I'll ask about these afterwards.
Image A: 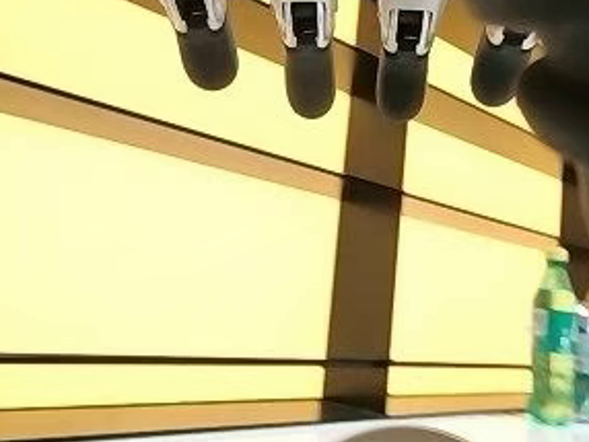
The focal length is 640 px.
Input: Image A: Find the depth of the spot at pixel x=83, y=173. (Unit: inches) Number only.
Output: 25.1
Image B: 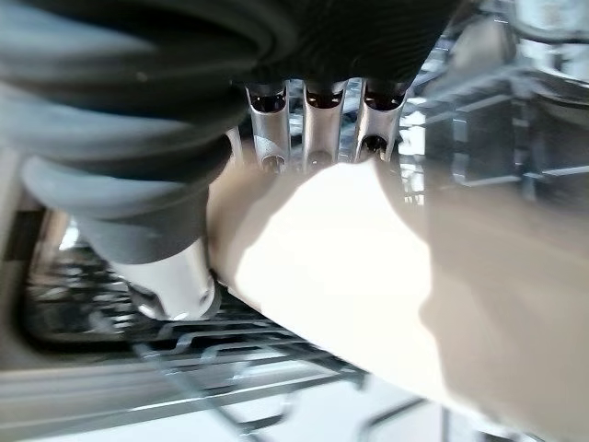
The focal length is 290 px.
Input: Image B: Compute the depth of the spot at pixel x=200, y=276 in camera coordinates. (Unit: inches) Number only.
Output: 4.5
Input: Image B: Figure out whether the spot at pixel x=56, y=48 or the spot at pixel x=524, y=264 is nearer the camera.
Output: spot at pixel x=56, y=48
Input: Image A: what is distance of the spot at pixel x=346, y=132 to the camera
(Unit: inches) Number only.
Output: 32.6
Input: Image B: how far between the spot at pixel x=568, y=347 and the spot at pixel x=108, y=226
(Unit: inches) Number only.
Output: 5.5
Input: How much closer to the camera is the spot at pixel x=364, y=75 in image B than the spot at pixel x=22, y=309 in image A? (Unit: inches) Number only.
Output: 21.0
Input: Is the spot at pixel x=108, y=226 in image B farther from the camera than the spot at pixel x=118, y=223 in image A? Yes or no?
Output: no
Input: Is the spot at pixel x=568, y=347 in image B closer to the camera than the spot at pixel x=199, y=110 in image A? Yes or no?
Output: yes
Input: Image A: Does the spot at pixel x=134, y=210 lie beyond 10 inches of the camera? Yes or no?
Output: yes
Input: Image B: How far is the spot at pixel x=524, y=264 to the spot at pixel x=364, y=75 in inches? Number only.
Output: 3.4
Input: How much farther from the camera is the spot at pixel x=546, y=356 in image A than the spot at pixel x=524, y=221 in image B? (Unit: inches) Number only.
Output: 27.6
